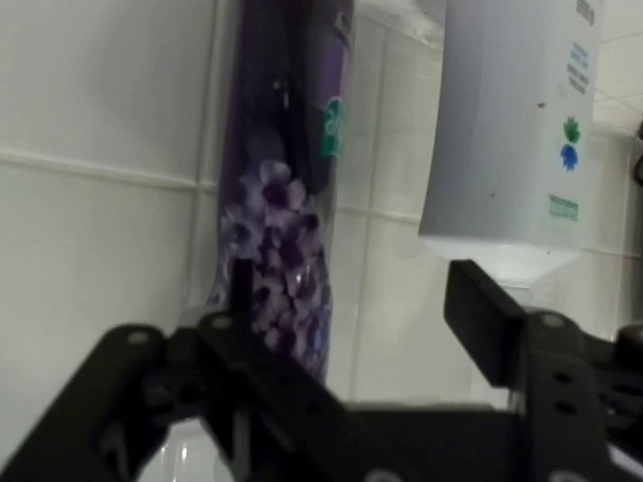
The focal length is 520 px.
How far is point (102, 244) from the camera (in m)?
0.21
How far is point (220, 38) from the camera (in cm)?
23.8
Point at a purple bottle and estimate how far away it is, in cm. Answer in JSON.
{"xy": [281, 213], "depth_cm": 17.5}
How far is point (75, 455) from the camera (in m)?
0.08
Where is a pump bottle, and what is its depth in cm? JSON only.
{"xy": [512, 113], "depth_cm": 20.1}
